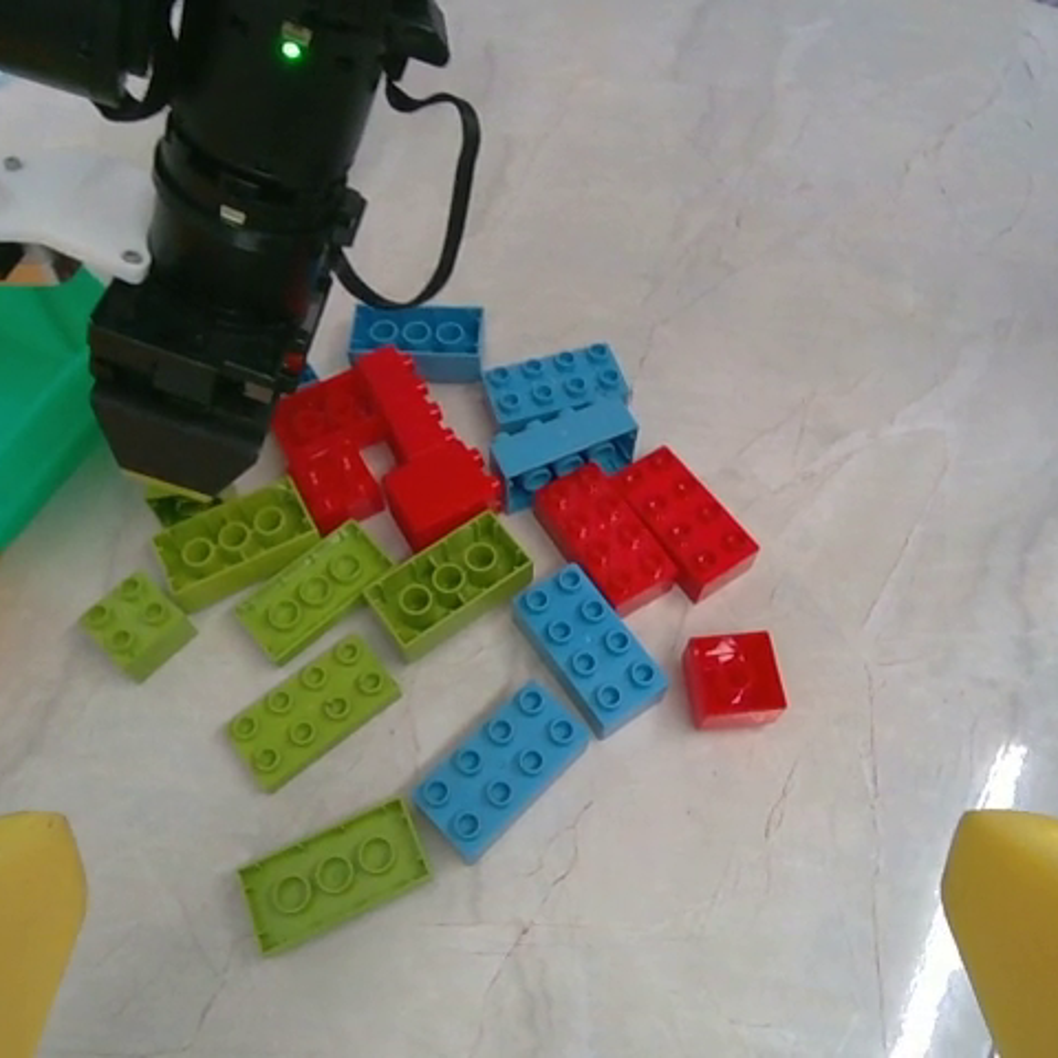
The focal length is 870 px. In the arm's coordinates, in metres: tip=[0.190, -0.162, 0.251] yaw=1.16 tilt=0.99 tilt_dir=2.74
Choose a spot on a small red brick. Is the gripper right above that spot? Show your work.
Small red brick: at (732, 677)
Spot straight below the gripper: (524, 989)
Offset right in the image ≈ 0.082 m
Offset up in the image ≈ 0.103 m
Image right, in the arm's axes = (cos(yaw), sin(yaw)) = (cos(1.16), sin(1.16)) = (0.399, 0.917)
Image up, in the arm's axes = (-sin(yaw), cos(yaw)) = (-0.917, 0.399)
Move = offset right × image right + offset up × image up = 0.082 × (0.399, 0.917) + 0.103 × (-0.917, 0.399) = (-0.062, 0.116) m
Target = tip + move = (0.190, -0.162) + (-0.062, 0.116) = (0.128, -0.046) m
Distance to move = √((-0.062)² + 0.116²) = 0.132 m
Lined up (within 0.02 m)? 0.132 ≥ 0.02, so no
